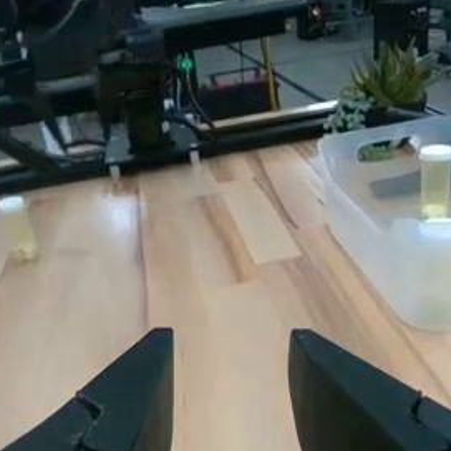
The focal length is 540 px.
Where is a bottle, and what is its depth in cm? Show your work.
Position in the image: (12, 209)
Endpoints: (8, 198), (24, 261)
Size in pixels = sqrt((24 - 8)**2 + (261 - 198)**2) = 65 px
Real size ~ 6.4 cm
Distance = focal length * real size / size in pixels = 540 * 6.4 / 65 = 53.2 cm
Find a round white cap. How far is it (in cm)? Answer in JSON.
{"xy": [443, 229], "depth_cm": 31.1}
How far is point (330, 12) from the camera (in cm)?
487.3
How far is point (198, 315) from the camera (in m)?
0.405
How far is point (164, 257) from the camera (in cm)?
49.4
